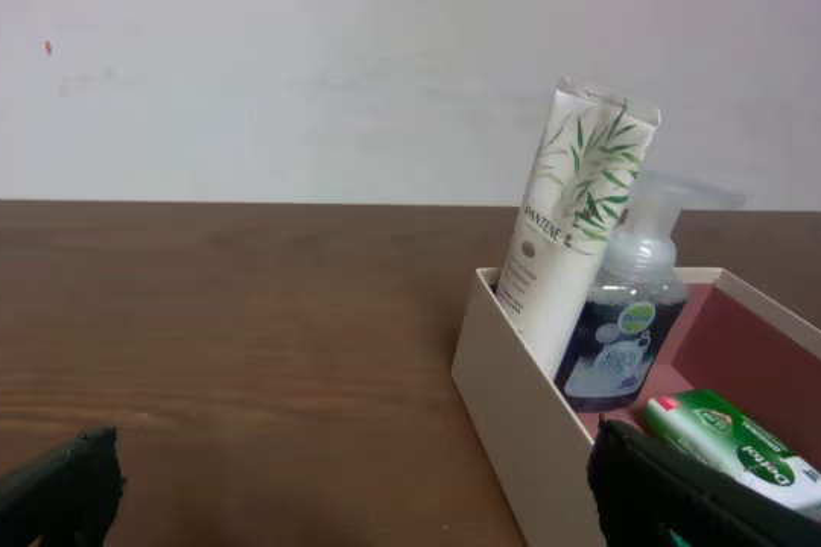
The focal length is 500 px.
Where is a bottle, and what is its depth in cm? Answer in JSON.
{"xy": [637, 290], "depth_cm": 29.4}
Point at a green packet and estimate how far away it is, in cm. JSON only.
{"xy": [692, 418], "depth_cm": 30.6}
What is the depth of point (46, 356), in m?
0.355
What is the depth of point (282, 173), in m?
0.598
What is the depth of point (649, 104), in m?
0.611
